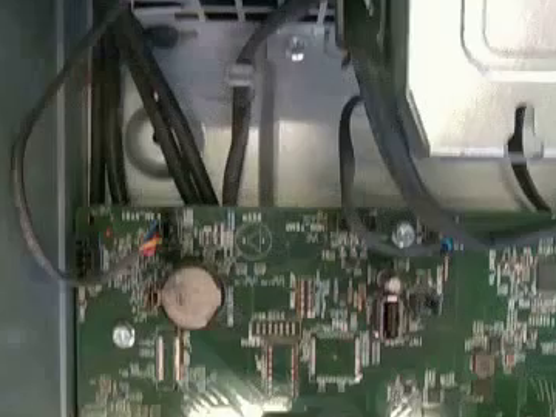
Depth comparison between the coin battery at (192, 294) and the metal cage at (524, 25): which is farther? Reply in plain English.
Out of the coin battery at (192, 294) and the metal cage at (524, 25), the one further from the camera is the coin battery.

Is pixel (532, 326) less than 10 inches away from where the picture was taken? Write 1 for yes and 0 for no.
1

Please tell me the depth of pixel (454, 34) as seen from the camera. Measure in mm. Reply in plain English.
Along the camera's viewing axis, pixel (454, 34) is 127 millimeters out.

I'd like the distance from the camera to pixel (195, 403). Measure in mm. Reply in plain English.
In camera coordinates, pixel (195, 403) has a depth of 208 millimeters.

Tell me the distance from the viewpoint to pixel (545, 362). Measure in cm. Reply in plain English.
Pixel (545, 362) is at a depth of 21 centimeters.

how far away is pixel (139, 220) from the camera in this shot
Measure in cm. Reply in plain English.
The depth of pixel (139, 220) is 21 centimeters.

